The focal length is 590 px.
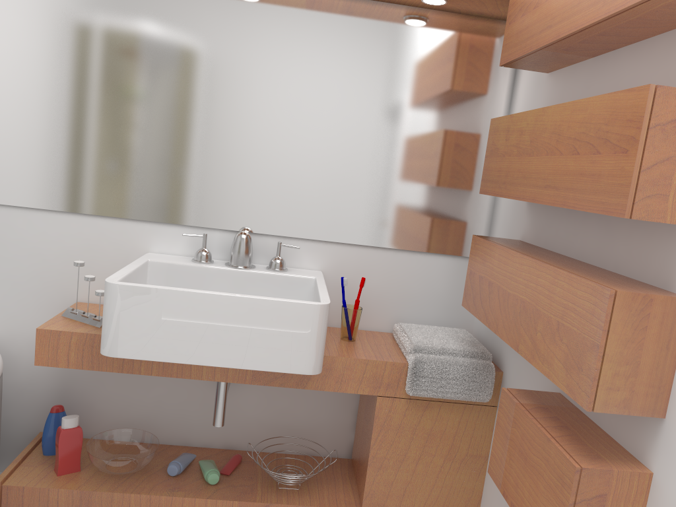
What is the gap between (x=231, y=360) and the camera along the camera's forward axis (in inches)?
67.4

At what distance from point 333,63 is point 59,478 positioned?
1.73 metres

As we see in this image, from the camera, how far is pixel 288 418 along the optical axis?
233 centimetres

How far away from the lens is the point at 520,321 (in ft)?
4.92

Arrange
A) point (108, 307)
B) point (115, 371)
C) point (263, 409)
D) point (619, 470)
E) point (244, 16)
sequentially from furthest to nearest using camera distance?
point (263, 409) > point (244, 16) > point (115, 371) > point (108, 307) > point (619, 470)

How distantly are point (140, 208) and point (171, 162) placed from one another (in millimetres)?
206

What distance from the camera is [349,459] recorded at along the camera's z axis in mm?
2363

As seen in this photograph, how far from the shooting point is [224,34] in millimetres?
2081

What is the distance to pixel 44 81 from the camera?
206 centimetres

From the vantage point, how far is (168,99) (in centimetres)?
210

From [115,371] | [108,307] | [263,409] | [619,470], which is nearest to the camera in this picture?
[619,470]

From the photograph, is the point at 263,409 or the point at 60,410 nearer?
the point at 60,410

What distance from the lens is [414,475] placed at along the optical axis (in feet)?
6.62

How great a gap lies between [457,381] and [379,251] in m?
0.59

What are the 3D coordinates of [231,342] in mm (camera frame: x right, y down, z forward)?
(-310, 260, 1704)

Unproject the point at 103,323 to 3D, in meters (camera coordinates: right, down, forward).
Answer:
(-0.67, 0.20, 1.68)

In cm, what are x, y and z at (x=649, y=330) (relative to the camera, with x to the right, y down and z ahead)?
(60, 15, 113)

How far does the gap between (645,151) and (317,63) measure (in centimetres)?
133

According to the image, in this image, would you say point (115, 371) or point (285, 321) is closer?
point (285, 321)

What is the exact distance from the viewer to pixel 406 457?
79.0 inches

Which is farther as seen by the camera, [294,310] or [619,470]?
[294,310]

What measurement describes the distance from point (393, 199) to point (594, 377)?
47.5 inches

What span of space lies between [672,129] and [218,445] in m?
1.93
